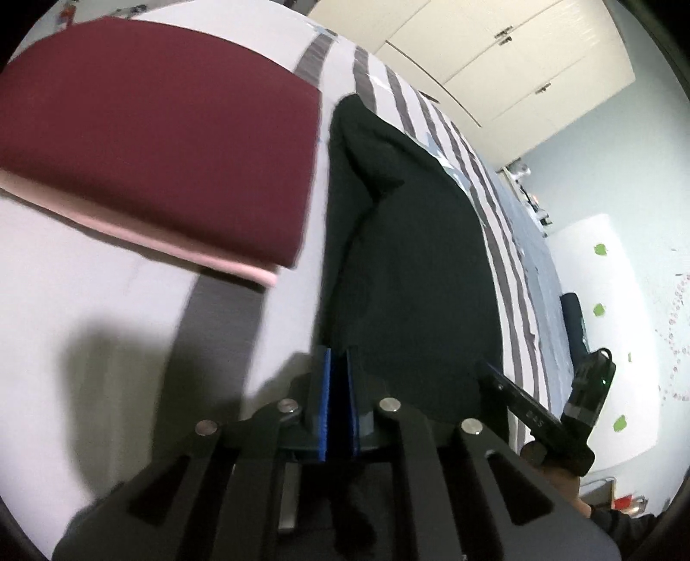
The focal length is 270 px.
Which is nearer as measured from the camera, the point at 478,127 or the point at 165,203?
the point at 165,203

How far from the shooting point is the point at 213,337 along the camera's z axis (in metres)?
0.109

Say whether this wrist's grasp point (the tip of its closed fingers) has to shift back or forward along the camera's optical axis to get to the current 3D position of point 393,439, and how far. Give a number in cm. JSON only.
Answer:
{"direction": "back", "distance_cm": 6.6}

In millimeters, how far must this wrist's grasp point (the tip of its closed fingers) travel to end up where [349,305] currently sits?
29

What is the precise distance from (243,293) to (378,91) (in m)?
0.461

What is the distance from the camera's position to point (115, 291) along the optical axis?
0.089 metres

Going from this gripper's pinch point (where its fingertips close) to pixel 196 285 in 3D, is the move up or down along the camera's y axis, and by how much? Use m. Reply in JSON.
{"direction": "up", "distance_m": 0.034}

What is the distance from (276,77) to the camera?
0.472ft

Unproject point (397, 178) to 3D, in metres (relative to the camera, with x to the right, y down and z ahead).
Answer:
(0.054, -0.097, 0.229)

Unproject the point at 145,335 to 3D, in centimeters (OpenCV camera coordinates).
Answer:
(-8.3, 2.3, 9.1)

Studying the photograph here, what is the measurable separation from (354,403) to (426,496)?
42mm

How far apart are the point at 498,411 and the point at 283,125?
0.300 metres

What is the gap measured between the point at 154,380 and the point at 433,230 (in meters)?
0.244

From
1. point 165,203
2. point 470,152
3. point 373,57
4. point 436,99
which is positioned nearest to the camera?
point 165,203

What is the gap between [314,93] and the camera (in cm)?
16.3

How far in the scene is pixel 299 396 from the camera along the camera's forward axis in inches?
3.37

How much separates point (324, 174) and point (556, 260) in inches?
64.78

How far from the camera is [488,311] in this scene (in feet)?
0.836

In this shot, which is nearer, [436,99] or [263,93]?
[263,93]

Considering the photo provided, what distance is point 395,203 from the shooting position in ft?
0.715

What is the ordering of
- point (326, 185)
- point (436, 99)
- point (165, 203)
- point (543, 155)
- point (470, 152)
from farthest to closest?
point (543, 155) → point (436, 99) → point (470, 152) → point (326, 185) → point (165, 203)

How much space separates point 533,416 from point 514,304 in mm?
247

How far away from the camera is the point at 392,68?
1.006 metres

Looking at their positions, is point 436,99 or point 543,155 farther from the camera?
point 543,155

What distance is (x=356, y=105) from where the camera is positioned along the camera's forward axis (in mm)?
263

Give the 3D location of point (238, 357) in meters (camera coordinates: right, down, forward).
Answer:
(-0.046, 0.034, 0.112)

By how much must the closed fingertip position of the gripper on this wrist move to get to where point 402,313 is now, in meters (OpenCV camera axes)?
(0.042, -0.015, 0.042)
